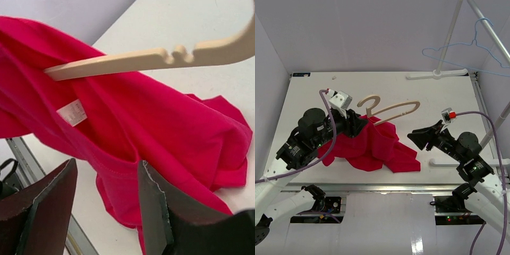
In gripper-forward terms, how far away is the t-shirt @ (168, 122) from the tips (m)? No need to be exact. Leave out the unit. 0.11
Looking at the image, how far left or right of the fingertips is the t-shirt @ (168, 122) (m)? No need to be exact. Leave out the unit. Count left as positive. -0.06
